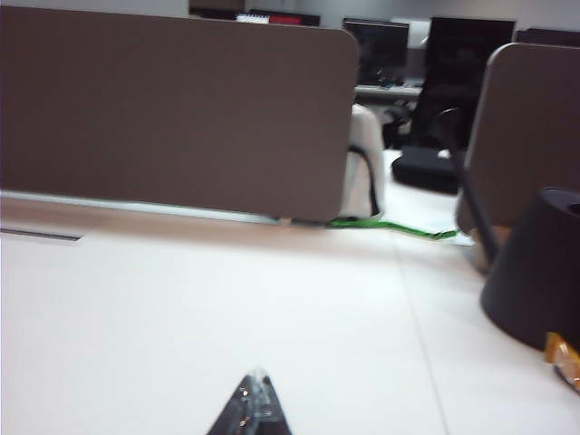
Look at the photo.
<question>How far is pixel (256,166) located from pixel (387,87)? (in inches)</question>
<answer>136 in</answer>
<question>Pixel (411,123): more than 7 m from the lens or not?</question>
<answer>Nope</answer>
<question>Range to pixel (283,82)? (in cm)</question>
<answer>66 cm</answer>
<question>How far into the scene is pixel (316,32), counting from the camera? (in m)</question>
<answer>0.62 m</answer>
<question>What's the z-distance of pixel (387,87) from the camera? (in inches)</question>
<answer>151 in</answer>
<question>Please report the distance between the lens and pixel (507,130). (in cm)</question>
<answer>66 cm</answer>
